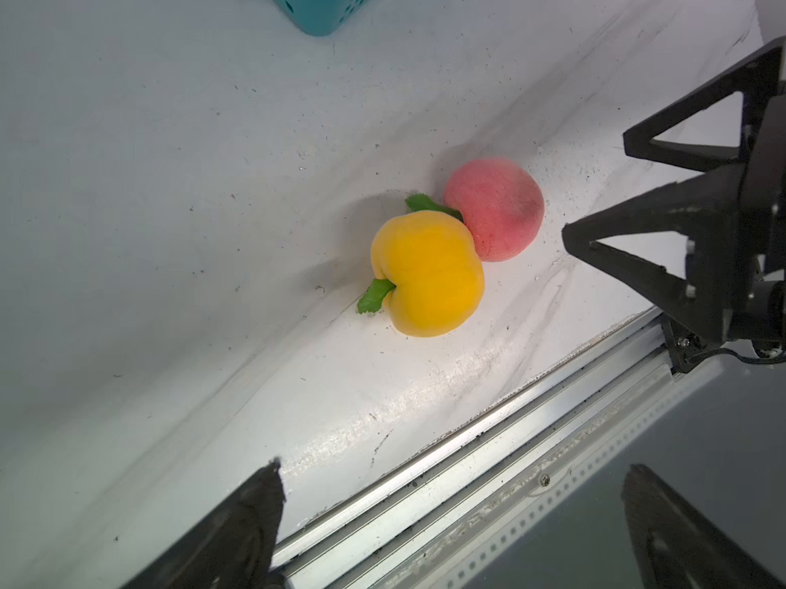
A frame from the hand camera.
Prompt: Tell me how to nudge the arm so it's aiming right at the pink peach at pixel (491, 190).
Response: right: 1.3 inches; up: 1.5 inches

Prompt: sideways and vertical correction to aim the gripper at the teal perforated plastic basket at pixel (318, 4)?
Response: left: 2.9 inches; up: 5.4 inches

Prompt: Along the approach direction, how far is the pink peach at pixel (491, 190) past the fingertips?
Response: about 6.5 inches

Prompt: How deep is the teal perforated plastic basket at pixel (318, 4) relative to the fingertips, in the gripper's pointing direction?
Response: about 7.7 inches

